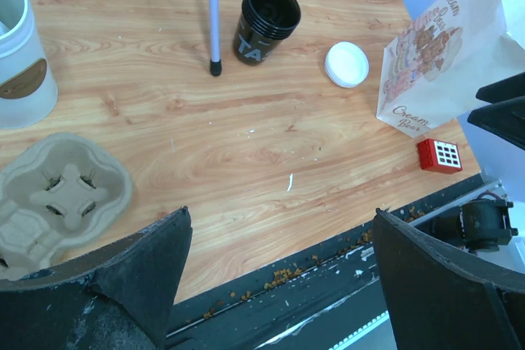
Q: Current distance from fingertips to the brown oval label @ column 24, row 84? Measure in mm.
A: 342
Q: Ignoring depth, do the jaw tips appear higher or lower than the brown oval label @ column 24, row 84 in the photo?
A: lower
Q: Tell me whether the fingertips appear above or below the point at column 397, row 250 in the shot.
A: above
